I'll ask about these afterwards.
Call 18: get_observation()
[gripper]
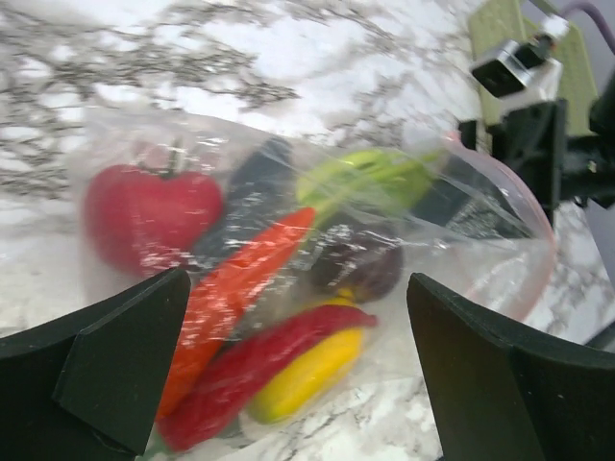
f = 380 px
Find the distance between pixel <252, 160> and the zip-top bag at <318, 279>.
9 cm
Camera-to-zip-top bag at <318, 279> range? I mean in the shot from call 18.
24 cm
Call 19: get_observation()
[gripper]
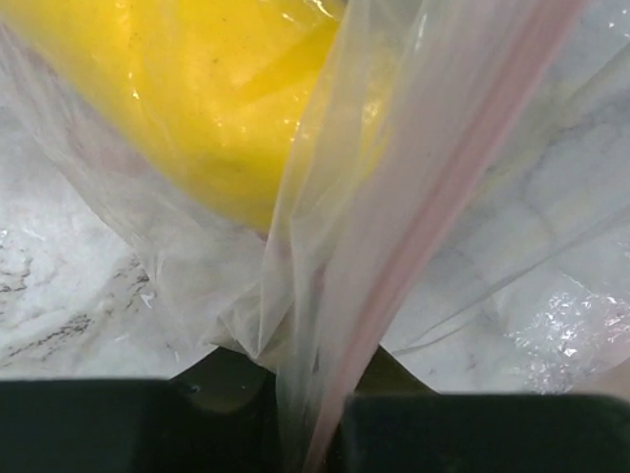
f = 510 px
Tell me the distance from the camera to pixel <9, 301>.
20 cm
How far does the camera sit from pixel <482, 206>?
23 cm
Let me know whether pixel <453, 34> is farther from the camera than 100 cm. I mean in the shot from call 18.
No
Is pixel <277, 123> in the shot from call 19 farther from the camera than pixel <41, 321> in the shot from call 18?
No
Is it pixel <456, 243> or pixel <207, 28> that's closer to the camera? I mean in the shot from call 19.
Pixel <207, 28>
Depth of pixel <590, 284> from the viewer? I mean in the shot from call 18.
61 cm
